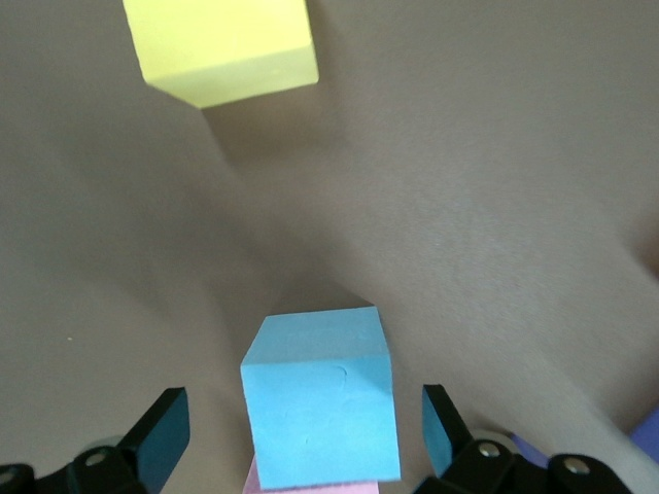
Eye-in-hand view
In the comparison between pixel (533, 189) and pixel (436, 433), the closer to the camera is pixel (436, 433).
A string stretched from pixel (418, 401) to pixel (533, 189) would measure 0.132 metres.
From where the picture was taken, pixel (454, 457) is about 0.107 metres away.
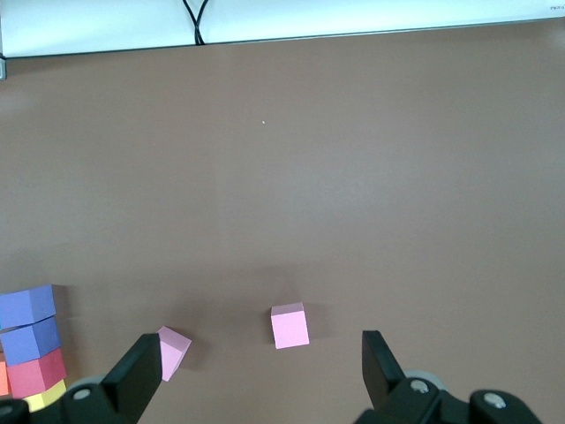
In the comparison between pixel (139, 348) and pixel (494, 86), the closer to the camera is pixel (139, 348).
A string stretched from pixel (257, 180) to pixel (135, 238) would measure 0.266 metres.
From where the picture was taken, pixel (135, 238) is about 0.671 metres away.
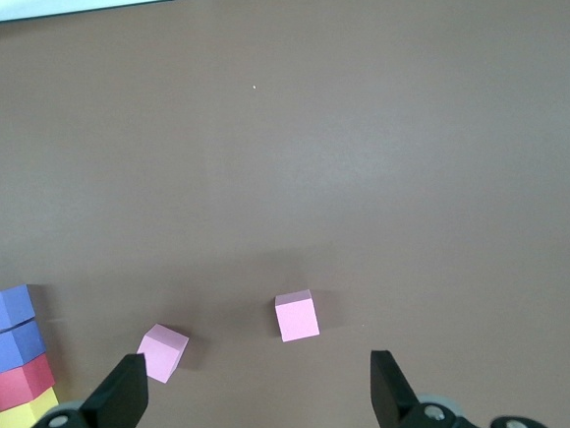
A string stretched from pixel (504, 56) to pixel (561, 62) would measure 0.096 metres.
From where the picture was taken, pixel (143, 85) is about 0.653 metres away.
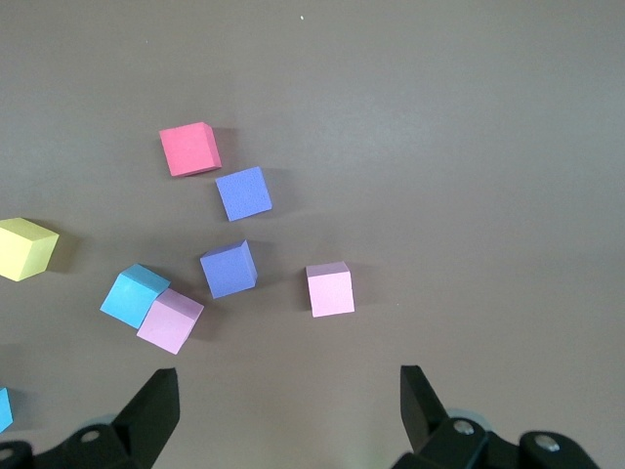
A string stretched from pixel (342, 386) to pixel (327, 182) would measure 0.336 metres.
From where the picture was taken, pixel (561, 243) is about 0.604 metres away.
